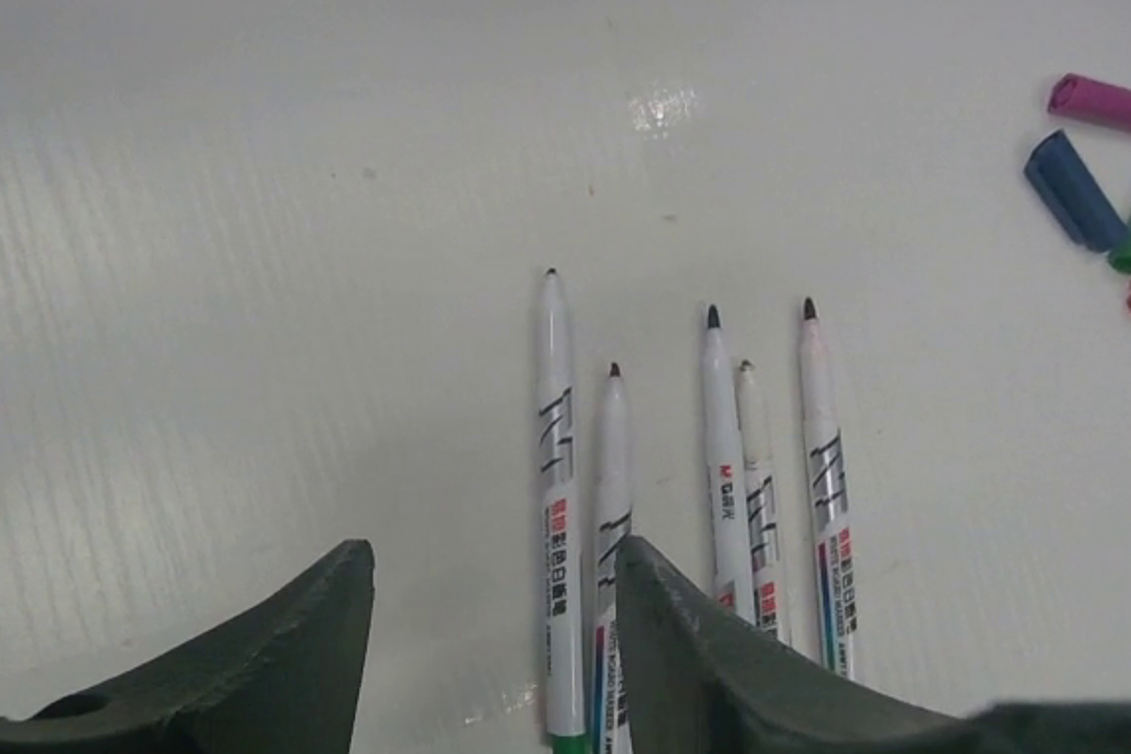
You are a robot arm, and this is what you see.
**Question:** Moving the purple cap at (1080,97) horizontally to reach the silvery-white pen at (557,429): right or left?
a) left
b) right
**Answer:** a)

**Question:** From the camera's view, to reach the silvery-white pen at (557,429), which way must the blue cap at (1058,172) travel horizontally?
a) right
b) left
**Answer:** b)

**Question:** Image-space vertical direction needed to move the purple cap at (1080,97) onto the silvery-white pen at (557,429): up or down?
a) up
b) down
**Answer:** b)

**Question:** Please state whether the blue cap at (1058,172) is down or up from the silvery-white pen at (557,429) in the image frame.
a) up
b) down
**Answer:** a)

